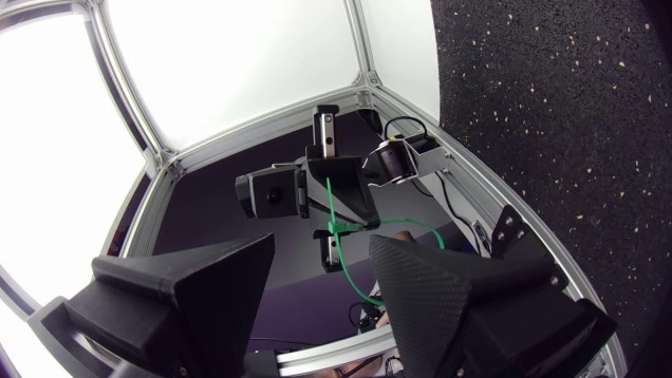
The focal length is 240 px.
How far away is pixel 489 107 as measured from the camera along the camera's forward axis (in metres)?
0.28

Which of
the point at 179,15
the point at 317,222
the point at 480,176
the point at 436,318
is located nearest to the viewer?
the point at 436,318

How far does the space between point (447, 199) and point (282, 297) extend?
1.23 metres

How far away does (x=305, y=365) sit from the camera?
0.22m

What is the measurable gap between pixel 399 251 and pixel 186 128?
812mm

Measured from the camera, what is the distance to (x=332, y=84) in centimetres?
72.7

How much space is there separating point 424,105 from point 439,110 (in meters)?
0.06

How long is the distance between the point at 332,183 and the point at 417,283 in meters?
0.14

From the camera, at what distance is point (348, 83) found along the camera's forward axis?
0.74 meters

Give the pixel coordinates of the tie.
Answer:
(334,223)

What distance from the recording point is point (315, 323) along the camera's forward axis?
162.1 cm

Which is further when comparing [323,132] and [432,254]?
[323,132]

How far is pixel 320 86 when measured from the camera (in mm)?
719

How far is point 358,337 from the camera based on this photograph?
23.5cm

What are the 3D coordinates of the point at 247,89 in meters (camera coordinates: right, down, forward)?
(-0.271, -0.307, 0.659)

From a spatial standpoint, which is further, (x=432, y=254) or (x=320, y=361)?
(x=320, y=361)

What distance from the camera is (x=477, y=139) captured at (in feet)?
1.14

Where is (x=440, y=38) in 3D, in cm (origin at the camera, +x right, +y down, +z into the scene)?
(17.7, -24.7, 31.5)
